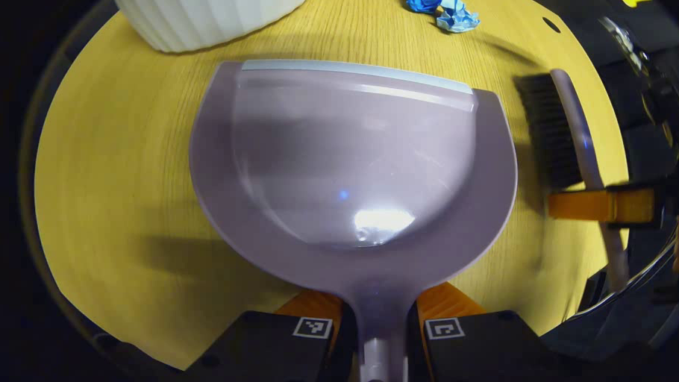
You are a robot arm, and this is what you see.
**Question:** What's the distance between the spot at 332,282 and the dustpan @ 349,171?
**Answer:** 7.9 centimeters.

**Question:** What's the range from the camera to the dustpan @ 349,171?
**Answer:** 15.4 centimeters.

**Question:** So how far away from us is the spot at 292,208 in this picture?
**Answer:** 15.1 centimeters.

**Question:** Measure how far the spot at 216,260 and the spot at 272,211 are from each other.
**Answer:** 6.3 centimeters.

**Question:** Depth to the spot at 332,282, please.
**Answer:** 11.4 centimeters.

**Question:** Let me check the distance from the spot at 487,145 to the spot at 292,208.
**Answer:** 14.5 centimeters.

